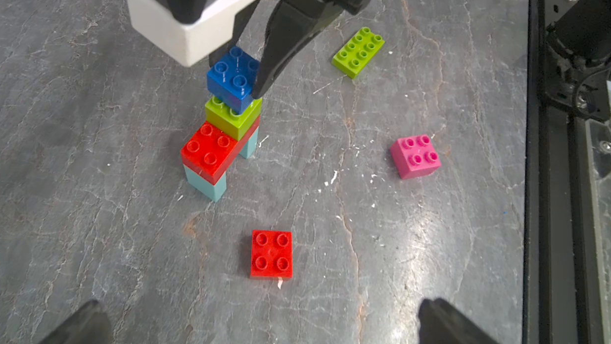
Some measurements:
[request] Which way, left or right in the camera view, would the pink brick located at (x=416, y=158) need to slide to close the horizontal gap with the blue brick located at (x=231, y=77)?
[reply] left
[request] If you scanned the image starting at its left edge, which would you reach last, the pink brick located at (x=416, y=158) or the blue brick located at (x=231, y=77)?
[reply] the pink brick
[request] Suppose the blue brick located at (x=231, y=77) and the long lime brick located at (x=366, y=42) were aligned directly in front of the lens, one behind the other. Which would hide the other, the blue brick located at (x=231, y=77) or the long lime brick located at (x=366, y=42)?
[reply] the blue brick
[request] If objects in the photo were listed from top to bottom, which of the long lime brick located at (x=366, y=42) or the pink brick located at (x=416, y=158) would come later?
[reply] the pink brick
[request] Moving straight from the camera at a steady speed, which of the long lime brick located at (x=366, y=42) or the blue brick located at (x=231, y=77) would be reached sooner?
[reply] the blue brick
